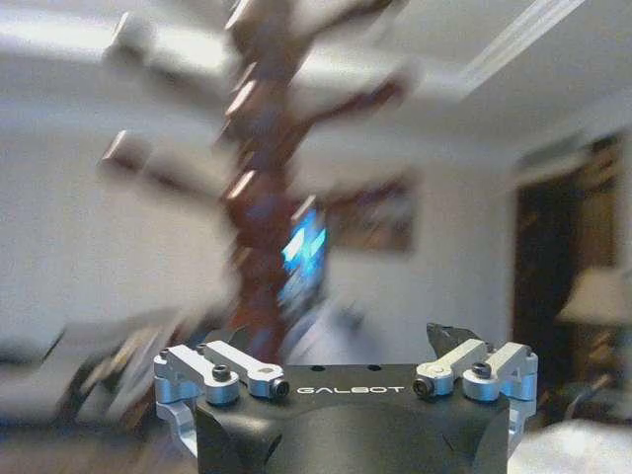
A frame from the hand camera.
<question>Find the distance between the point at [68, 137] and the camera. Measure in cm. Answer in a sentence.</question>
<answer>The depth is 288 cm.</answer>
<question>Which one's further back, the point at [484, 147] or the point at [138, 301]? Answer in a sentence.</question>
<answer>That's the point at [484, 147].</answer>
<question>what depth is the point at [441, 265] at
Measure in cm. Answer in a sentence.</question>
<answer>The point at [441, 265] sits about 338 cm away.</answer>
